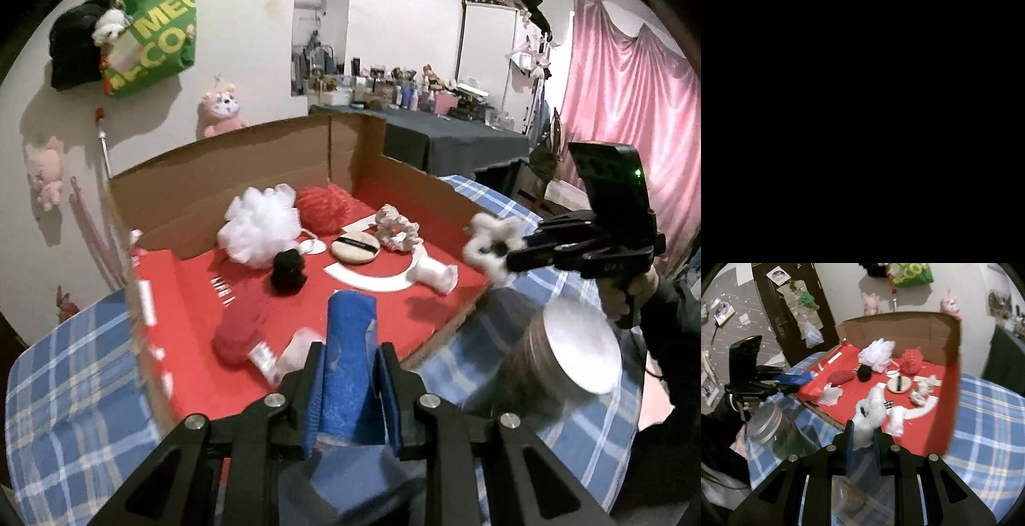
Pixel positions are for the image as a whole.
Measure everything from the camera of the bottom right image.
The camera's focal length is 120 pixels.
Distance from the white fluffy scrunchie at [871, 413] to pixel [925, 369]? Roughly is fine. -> approx. 24 centimetres
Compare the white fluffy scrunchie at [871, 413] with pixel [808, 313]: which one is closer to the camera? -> the white fluffy scrunchie at [871, 413]
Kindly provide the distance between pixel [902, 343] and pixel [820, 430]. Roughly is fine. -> approx. 30 centimetres
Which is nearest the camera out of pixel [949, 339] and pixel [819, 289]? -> pixel [949, 339]
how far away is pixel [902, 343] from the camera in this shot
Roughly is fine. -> approx. 31 centimetres
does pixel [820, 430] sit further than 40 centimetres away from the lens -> nope
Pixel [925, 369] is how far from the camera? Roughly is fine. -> approx. 29 centimetres
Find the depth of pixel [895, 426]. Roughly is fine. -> approx. 18 centimetres
